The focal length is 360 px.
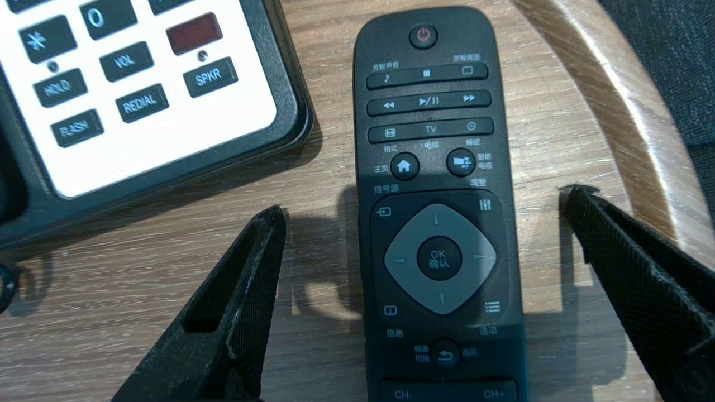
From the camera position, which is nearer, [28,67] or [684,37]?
[28,67]

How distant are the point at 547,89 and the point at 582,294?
71mm

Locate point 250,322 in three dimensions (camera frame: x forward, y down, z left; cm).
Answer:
(7.6, 2.5, 2.3)

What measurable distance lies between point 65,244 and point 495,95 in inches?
6.51

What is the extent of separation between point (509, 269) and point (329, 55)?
0.093 metres

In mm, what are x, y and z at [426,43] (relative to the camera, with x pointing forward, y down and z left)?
(113, -50, -21)

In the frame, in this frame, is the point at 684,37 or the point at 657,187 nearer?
the point at 657,187

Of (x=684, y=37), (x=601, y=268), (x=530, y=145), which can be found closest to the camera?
(x=601, y=268)

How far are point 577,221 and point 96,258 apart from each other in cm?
16.7

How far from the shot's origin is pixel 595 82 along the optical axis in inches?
4.76

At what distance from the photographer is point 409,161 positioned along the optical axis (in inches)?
4.30

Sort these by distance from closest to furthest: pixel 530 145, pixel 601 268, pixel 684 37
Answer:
pixel 601 268, pixel 530 145, pixel 684 37

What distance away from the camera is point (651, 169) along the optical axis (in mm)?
117

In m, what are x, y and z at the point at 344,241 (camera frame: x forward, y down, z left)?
(0.129, 0.014, 0.006)

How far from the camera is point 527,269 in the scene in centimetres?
12.4

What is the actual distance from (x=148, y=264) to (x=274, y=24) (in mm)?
98

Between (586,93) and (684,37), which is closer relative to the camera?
(586,93)

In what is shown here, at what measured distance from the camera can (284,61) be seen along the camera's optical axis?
0.114 meters

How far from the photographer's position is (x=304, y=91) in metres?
0.122

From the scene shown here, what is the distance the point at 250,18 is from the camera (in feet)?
0.367

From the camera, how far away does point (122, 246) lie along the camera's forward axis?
0.136 metres

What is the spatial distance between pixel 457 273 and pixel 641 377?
0.076 metres

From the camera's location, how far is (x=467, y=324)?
10.3 cm
